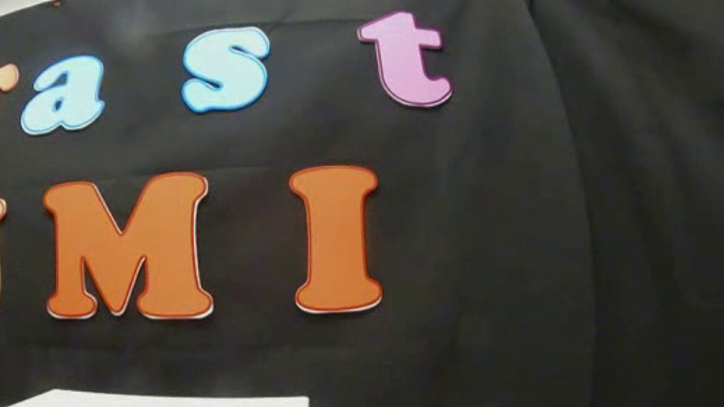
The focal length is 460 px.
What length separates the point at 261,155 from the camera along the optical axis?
0.859 meters

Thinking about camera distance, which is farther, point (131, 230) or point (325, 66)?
point (325, 66)

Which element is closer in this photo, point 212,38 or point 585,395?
point 585,395

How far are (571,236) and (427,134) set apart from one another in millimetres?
394

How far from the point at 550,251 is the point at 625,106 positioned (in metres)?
0.411

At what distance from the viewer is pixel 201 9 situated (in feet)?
3.100

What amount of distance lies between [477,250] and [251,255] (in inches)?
17.41

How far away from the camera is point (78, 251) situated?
760 millimetres

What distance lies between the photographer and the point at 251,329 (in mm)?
775

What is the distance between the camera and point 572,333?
32.93 inches

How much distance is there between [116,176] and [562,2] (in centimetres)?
123.3

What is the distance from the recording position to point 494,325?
831 millimetres

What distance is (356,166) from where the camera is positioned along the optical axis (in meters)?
0.880

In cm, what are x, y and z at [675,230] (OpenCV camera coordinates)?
(61.6, 3.5, 71.5)

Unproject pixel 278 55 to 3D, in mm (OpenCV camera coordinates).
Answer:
(-173, -376, 928)

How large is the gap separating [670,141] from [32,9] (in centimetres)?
155.1

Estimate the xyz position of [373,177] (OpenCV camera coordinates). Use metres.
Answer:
(0.023, -0.058, 0.878)

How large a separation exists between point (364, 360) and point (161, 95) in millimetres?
748

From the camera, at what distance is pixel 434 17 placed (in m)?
1.027

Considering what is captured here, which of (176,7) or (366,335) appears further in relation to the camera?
(176,7)

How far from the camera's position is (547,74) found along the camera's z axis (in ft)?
3.321
